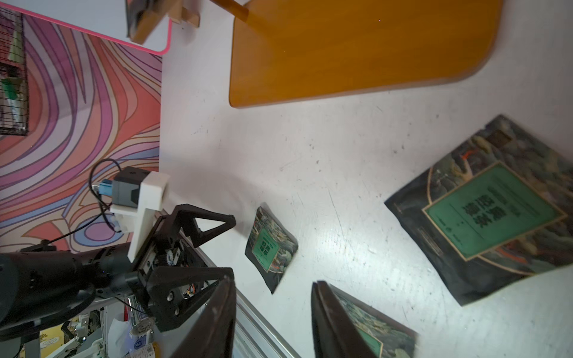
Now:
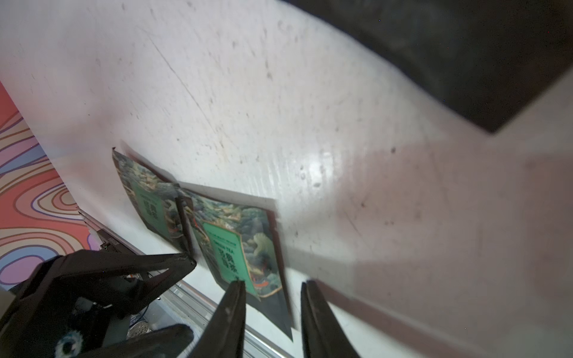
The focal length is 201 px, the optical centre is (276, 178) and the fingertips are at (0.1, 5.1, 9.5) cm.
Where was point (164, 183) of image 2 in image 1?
[290, 241]
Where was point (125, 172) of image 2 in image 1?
[263, 222]
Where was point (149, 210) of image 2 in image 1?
[263, 247]
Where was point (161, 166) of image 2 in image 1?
[290, 231]
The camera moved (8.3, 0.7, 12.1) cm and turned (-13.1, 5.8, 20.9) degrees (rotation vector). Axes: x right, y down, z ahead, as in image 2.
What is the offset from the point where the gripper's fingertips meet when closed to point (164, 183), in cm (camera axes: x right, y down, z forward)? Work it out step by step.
Same point in image 1: (290, 241)
Lens distortion: small
Corrected for the turn = (290, 241) rotated by (13.1, -5.8, -20.9) degrees = (282, 189)
Disparity in x = 282 - 164 = 118 px
Pixels from centre = 282 - 276 = 6 px
Depth = (focal length × move right - pixels from centre × move ahead) / disparity = (201 × 8.3 - 6 × 12.1) / 118 = (1668.3 - 72.6) / 118 = 1595.7 / 118 = 13.5 cm
Right of the camera = (x - centre x) × depth / focal length = (164 - 276) × 13.5 / 201 = -7.5 cm
Down from the camera = (y - centre y) × depth / focal length = (183 - 178) × 13.5 / 201 = 0.3 cm
Offset = (right, down, depth) - fingertips = (-7.5, 0.3, 13.5) - (0.1, 5.1, 9.5) = (-7.6, -4.8, 4.0) cm
Between the fingers? no
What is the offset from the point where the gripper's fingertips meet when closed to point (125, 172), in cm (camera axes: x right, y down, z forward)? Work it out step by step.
Same point in image 1: (263, 222)
Lens distortion: small
Corrected for the turn = (263, 222) rotated by (13.1, -5.8, -20.9) degrees = (251, 182)
Disparity in x = 251 - 125 = 126 px
Pixels from centre = 251 - 276 = -25 px
Depth = (focal length × move right - pixels from centre × move ahead) / disparity = (201 × 8.3 - (-25) × 12.1) / 126 = (1668.3 - (-302.5)) / 126 = 1970.8 / 126 = 15.6 cm
Right of the camera = (x - centre x) × depth / focal length = (125 - 276) × 15.6 / 201 = -11.7 cm
Down from the camera = (y - centre y) × depth / focal length = (172 - 178) × 15.6 / 201 = -0.5 cm
Offset = (right, down, depth) - fingertips = (-11.7, -0.5, 15.6) - (0.1, 5.1, 9.5) = (-11.8, -5.6, 6.1) cm
Between the fingers? no
